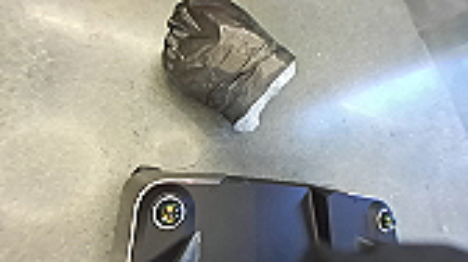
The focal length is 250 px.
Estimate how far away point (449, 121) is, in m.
1.460
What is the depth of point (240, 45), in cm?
60.2
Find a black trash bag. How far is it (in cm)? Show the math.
Location: (229, 68)
Opposite edges: (170, 20), (272, 93)
Size in the image = √((272 − 170)² + (93 − 20)²) = 125 px
True size ≈ 31.0 cm
Depth = focal length × true size / size in the image = 250 × 31.0 / 125 = 62.0 cm
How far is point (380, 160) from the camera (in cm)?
114.6
